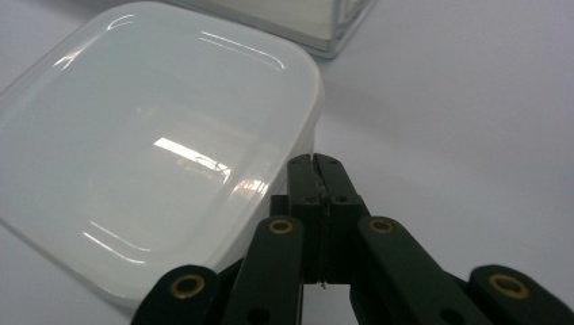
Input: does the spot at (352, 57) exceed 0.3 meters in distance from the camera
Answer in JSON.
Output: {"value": false}
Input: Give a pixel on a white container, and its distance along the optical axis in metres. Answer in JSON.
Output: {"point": [155, 150], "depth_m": 0.180}
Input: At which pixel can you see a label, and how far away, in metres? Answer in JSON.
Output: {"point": null, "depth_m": null}
